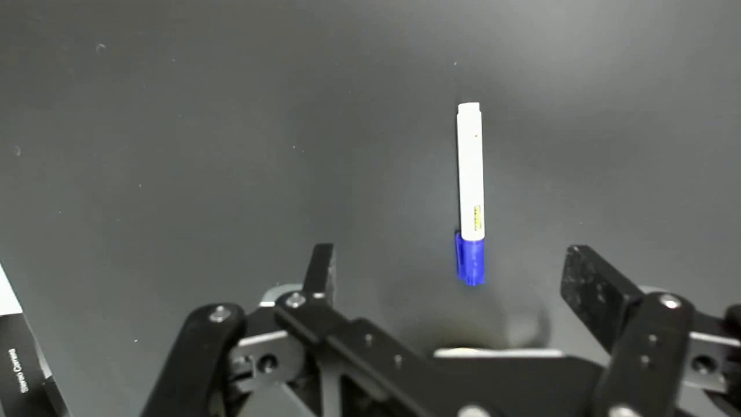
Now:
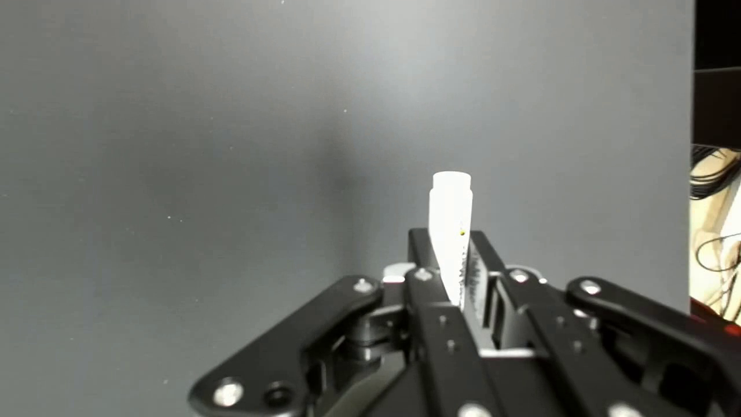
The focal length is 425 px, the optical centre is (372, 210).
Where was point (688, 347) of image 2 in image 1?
on the gripper
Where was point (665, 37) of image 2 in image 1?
out of view
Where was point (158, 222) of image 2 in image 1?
[285, 149]
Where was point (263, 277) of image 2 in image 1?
[364, 208]
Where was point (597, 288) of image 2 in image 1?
on the gripper
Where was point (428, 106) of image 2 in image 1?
[540, 61]
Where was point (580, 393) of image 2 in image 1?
on the gripper
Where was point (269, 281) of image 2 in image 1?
[368, 213]
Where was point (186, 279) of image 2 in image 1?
[302, 200]
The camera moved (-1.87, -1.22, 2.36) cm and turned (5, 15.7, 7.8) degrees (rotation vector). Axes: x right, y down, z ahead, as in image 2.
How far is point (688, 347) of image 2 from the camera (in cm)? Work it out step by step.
Match in image 1: it moves with the camera, so can't triangulate
Depth ≈ 9.7 cm
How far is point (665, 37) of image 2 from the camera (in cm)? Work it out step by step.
Match in image 1: out of view, so can't triangulate
Depth ≈ 27.4 cm
